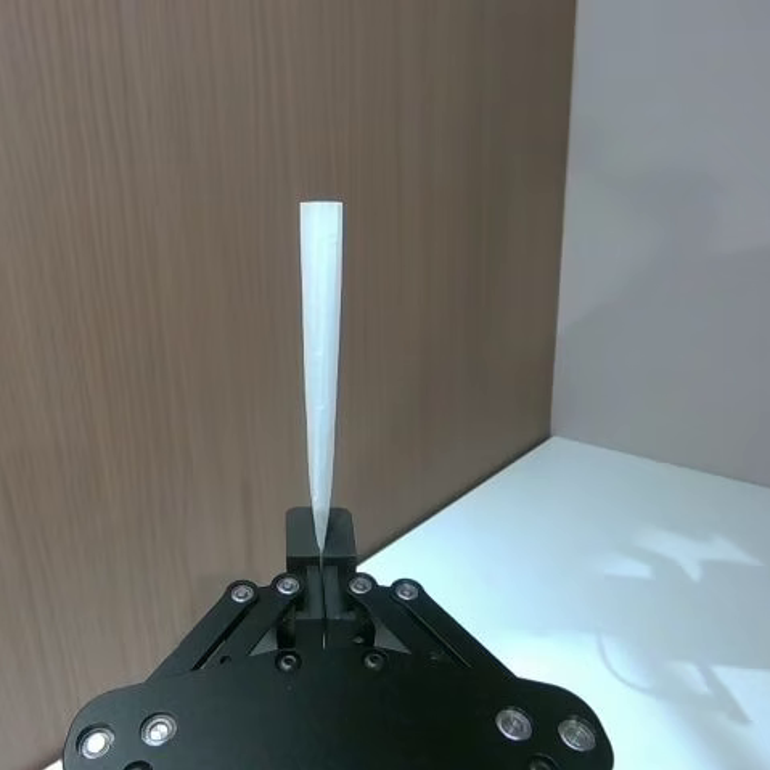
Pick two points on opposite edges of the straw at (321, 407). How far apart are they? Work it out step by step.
Actual size ≈ 9.3 cm
Opposite edges: (321, 201), (321, 581)
Apparent size = 581 - 201 = 380 px
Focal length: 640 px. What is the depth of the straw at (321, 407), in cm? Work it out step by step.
Distance from the camera = focal length * actual size / apparent size = 640 * 9.3 / 380 = 15.7 cm
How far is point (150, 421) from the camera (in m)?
0.403
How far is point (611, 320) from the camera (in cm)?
75.1
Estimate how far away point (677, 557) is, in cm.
57.5
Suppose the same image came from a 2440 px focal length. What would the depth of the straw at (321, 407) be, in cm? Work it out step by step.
Distance from the camera = focal length * actual size / apparent size = 2440 * 9.3 / 380 = 59.7 cm
